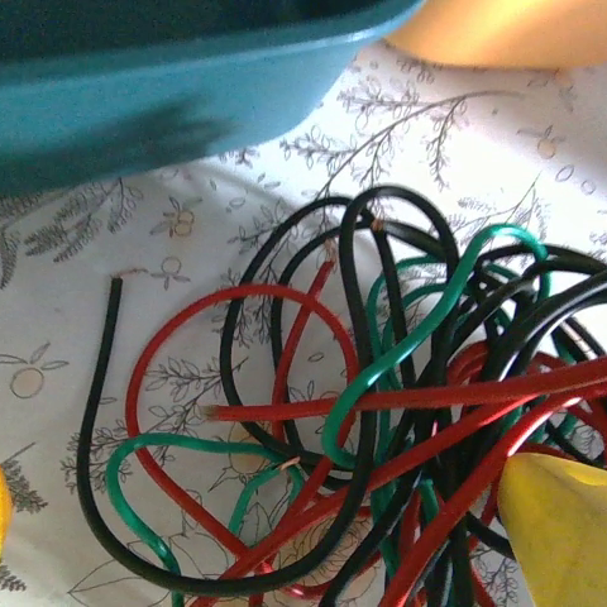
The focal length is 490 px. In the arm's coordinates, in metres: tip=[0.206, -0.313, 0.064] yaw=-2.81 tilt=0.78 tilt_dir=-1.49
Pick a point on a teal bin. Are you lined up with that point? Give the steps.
Teal bin: pixel (13, 95)
Going straight down, the gripper lands at: (212, 474)
Gap right in the picture ≈ -0.046 m
Gap up in the picture ≈ 0.066 m
Picture right, in the arm's axes = (cos(yaw), sin(yaw)) = (cos(-2.81), sin(-2.81)) = (-0.946, -0.326)
Picture up, in the arm's axes = (-sin(yaw), cos(yaw)) = (0.326, -0.946)
Move = gap right * picture right + gap up * picture up = -0.046 * (-0.946, -0.326) + 0.066 * (0.326, -0.946) = (0.065, -0.047) m
Goal = tip + move = (0.206, -0.313) + (0.065, -0.047) = (0.271, -0.360) m
Distance to move = sqrt(0.065^2 + (-0.047)^2) = 0.080 m
Lined up (within 0.02 m)? 0.080 >= 0.02, so no
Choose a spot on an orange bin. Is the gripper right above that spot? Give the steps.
Orange bin: pixel (454, 32)
Going straight down, the gripper lands at: (212, 474)
Gap right in the picture ≈ 0.076 m
Gap up in the picture ≈ 0.141 m
Picture right, in the arm's axes = (cos(yaw), sin(yaw)) = (cos(-2.81), sin(-2.81)) = (-0.946, -0.326)
Picture up, in the arm's axes = (-sin(yaw), cos(yaw)) = (0.326, -0.946)
Move = gap right * picture right + gap up * picture up = 0.076 * (-0.946, -0.326) + 0.141 * (0.326, -0.946) = (-0.026, -0.158) m
Goal = tip + move = (0.206, -0.313) + (-0.026, -0.158) = (0.180, -0.471) m
Distance to move = sqrt((-0.026)^2 + (-0.158)^2) = 0.160 m
Lined up (within 0.02 m)? 0.160 >= 0.02, so no
